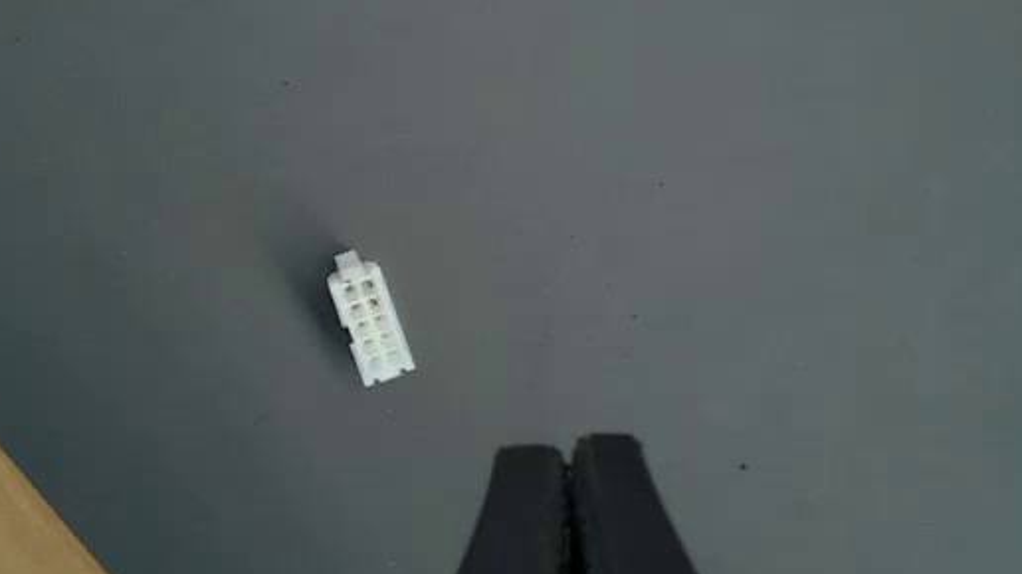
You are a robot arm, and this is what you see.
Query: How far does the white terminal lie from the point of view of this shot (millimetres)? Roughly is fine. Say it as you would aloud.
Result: two hundred sixty-six millimetres
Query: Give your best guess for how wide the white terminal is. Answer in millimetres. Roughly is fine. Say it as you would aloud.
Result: twelve millimetres
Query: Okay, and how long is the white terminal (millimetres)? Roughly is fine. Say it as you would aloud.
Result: thirty-two millimetres
